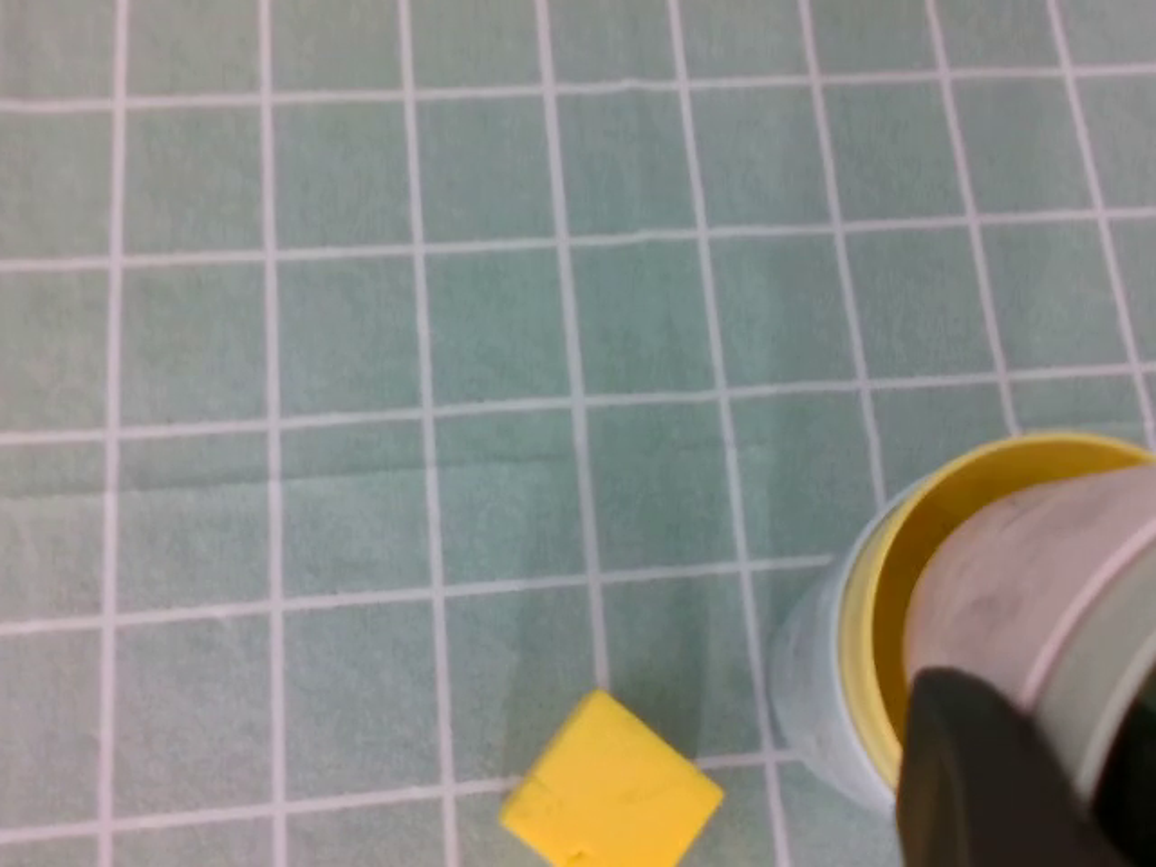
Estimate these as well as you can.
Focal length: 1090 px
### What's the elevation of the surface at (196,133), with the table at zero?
About 0.0 cm

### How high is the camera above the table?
About 29.3 cm

